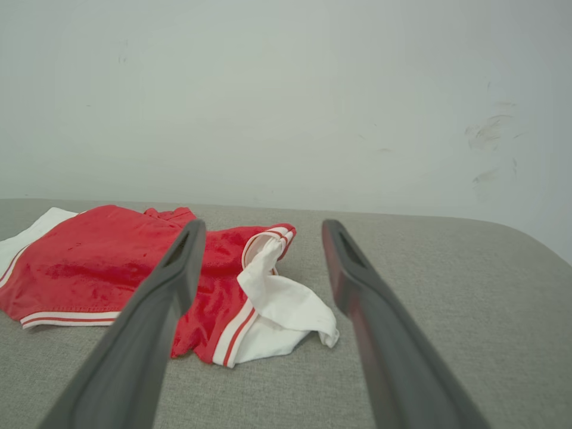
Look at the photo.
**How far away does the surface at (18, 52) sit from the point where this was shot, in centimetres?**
57 cm

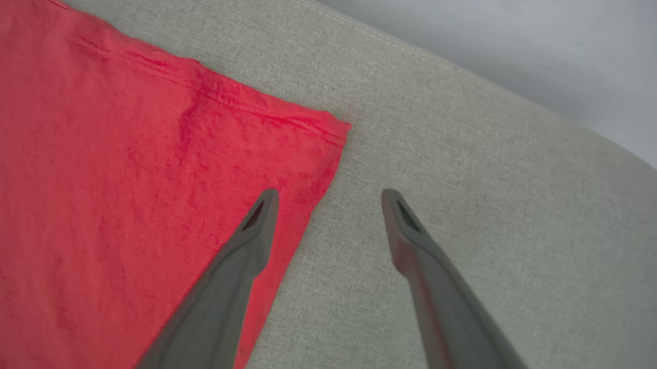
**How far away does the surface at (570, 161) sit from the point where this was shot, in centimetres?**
20 cm

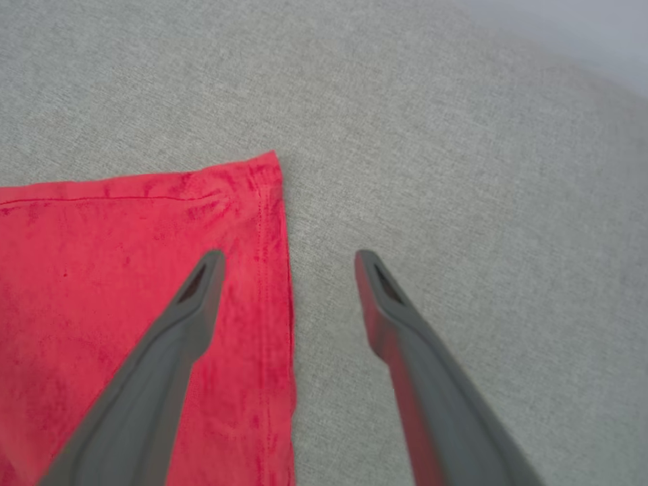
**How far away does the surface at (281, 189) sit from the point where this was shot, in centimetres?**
21 cm

